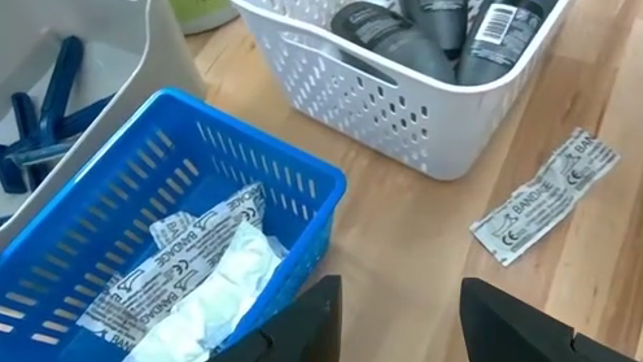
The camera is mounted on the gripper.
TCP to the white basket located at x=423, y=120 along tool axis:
9.5 cm
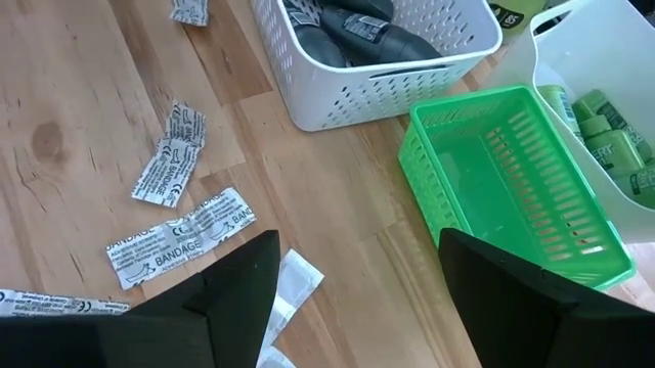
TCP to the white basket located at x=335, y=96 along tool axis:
11.6 cm
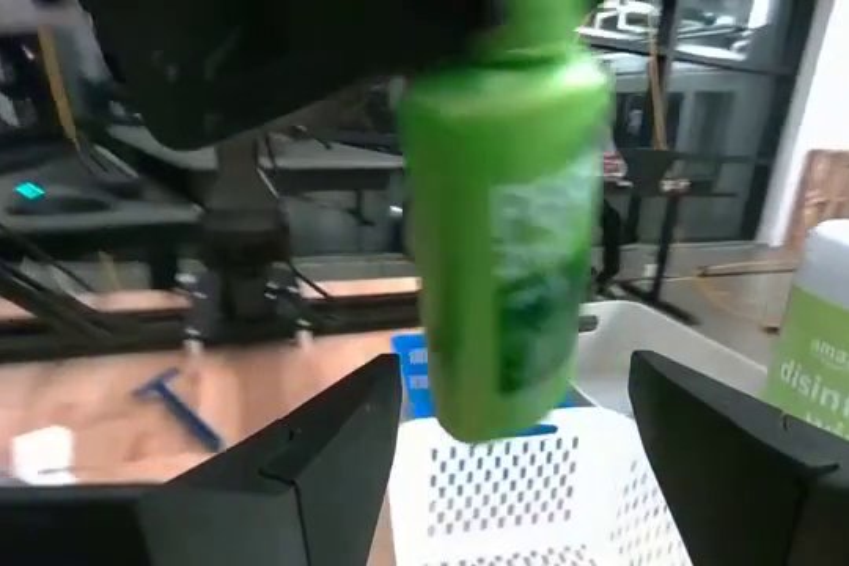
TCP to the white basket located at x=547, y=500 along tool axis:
15.7 cm
